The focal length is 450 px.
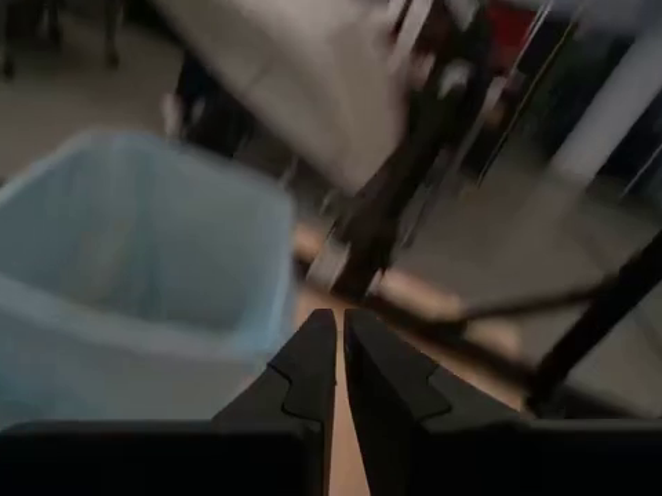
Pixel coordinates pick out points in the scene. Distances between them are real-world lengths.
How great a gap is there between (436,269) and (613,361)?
1129mm

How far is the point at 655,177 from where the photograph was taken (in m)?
5.700

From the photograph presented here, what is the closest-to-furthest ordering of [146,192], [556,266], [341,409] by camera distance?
[146,192], [341,409], [556,266]

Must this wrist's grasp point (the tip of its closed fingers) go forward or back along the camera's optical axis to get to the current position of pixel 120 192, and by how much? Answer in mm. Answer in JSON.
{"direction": "forward", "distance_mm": 262}

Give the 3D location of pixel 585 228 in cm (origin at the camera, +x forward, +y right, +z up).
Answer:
(477.2, 262.2, 20.6)

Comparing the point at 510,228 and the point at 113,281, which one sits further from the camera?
the point at 510,228

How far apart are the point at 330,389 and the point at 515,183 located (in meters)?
5.542

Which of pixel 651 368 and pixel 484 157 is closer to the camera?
pixel 651 368

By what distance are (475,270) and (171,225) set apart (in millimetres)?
2819

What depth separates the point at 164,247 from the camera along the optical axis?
0.422 meters

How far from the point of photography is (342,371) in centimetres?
63.4

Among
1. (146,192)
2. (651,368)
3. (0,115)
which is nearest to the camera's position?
(146,192)

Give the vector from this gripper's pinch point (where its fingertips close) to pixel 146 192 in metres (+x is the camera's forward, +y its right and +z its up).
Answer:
(0.273, -0.165, 0.069)

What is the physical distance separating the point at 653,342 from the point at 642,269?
305.0 centimetres

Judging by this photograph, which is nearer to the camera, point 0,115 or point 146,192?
point 146,192

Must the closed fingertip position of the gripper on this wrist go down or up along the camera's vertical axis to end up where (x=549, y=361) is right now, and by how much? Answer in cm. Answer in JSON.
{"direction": "down", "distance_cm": 16.7}

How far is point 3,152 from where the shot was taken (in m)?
2.089

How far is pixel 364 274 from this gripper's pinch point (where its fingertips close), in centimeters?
68.6

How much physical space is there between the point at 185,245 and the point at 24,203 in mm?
169

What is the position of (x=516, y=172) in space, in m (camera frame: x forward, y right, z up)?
(5.434, 2.186, 0.890)

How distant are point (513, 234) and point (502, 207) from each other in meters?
0.606

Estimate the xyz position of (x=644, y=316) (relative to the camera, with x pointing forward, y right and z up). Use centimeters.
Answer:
(344.1, 232.5, -50.9)

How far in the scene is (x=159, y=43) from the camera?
14.878 ft

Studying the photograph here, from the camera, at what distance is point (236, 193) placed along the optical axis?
41.4 centimetres

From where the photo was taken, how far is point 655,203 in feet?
19.152

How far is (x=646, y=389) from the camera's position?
2.560 m

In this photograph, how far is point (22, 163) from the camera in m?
2.085
